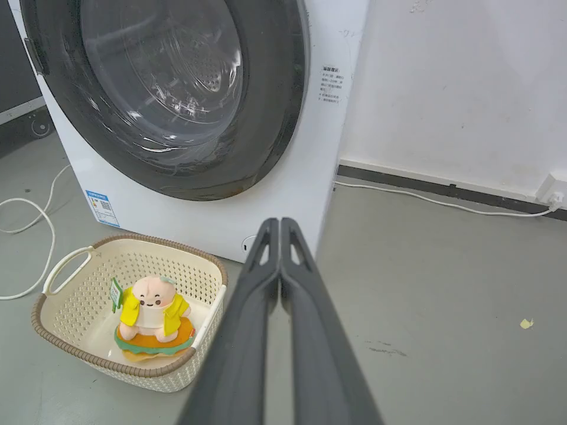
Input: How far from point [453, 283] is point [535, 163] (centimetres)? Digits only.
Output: 49.9
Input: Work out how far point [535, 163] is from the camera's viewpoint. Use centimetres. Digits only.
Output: 89.5
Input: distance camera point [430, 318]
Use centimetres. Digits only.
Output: 67.2
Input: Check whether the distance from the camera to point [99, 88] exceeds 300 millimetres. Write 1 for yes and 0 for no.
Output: 1
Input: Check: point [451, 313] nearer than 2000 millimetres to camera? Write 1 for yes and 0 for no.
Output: 1
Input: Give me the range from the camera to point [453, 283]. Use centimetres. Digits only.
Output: 75.4
